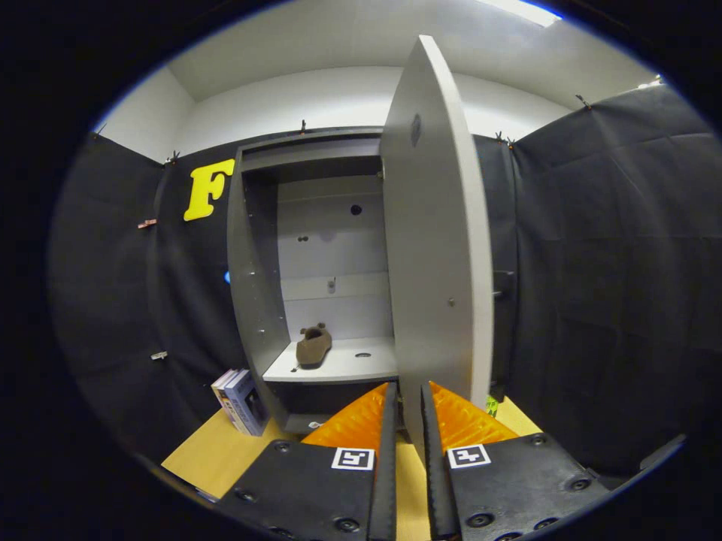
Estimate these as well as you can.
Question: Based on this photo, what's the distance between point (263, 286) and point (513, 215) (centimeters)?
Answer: 110.0

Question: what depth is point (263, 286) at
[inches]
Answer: 24.6

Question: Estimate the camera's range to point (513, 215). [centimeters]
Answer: 98.7

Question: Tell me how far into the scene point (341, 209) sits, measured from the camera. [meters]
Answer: 0.763

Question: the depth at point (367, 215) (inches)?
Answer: 30.1

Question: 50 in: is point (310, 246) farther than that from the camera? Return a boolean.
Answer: False

